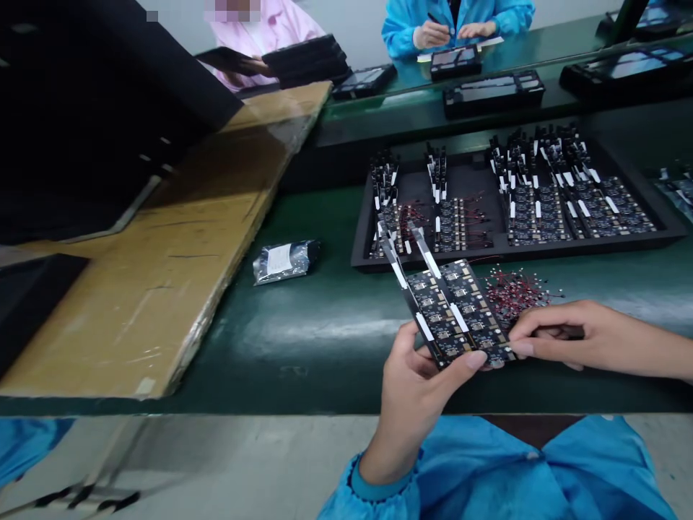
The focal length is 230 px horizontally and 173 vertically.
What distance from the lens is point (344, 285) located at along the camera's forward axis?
384 mm

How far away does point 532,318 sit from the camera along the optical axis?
159mm

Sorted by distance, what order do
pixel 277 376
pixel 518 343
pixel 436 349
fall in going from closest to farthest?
1. pixel 518 343
2. pixel 436 349
3. pixel 277 376

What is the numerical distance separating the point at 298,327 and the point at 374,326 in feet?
0.396

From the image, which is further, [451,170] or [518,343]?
[451,170]

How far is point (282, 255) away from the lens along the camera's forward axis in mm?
454

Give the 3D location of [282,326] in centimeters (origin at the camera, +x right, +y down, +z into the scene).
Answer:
(-8.4, 13.0, 40.2)

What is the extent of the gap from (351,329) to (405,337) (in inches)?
4.91

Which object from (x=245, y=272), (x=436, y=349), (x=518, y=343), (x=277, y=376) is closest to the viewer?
(x=518, y=343)

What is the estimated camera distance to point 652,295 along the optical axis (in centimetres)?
15.1

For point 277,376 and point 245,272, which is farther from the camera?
point 245,272

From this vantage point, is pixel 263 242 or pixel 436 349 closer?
pixel 436 349

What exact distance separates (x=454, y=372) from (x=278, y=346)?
0.273m

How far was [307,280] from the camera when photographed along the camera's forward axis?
1.400 feet

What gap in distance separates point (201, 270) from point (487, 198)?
0.536 meters

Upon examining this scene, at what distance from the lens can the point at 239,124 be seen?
87.4cm

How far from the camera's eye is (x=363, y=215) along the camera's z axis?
1.291ft

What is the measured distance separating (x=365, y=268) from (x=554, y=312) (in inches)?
10.05

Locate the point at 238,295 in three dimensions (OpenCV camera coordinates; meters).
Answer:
(-0.167, 0.081, 0.491)

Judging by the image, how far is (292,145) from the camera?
689mm

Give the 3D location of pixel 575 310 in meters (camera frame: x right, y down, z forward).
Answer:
(0.184, 0.058, 0.133)

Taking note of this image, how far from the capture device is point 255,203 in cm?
59.0

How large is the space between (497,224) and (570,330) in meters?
0.207
